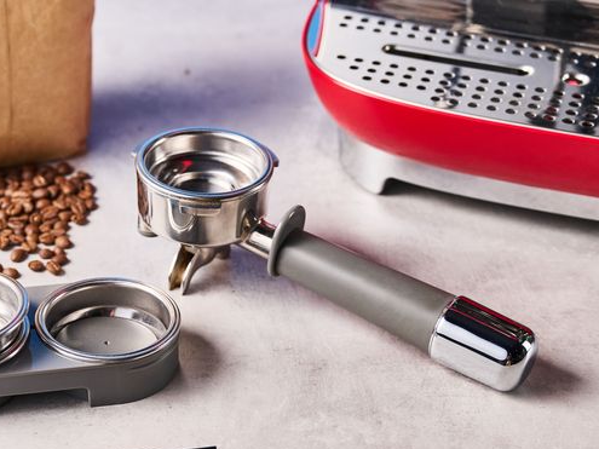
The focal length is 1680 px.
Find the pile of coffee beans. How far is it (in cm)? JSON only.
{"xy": [1, 216], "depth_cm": 78.2}
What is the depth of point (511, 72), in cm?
78.3
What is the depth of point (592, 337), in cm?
72.5
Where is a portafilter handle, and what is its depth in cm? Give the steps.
Location: (401, 303)
Edges: (253, 230), (529, 368)
Span in the image = √((529 - 253)² + (368 - 230)²) = 309 px
True span ≈ 12.7 cm
Distance from the camera = focal length × true span / span in the image = 1680 × 12.7 / 309 = 69.0 cm
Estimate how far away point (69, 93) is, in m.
0.811
